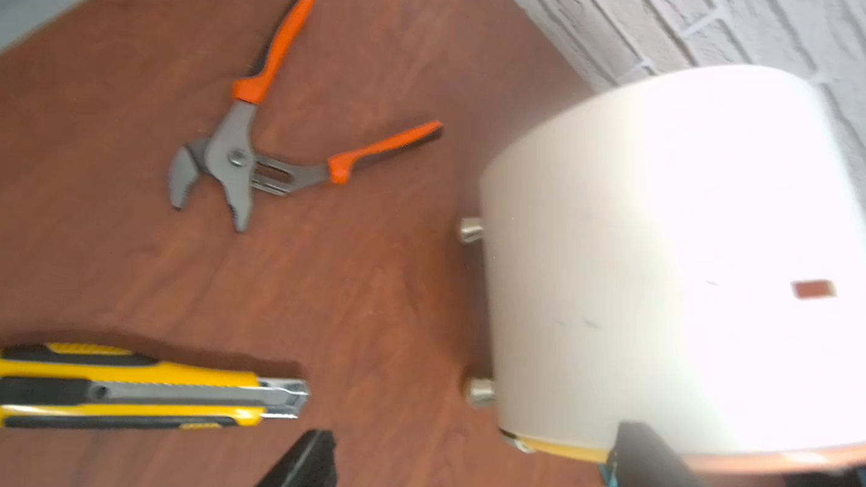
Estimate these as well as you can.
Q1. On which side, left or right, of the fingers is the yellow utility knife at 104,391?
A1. left

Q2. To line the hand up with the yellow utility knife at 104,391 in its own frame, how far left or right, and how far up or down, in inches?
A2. left by 7.4 inches; down by 3.3 inches

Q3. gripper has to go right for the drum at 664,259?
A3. yes

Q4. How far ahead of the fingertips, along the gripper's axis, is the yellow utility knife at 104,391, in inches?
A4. about 3.2 inches

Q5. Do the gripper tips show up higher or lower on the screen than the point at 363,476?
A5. higher

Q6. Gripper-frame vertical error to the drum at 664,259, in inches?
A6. down by 0.8 inches

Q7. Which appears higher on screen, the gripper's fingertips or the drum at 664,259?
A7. the drum at 664,259

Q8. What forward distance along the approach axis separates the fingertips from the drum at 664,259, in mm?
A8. about 98 millimetres

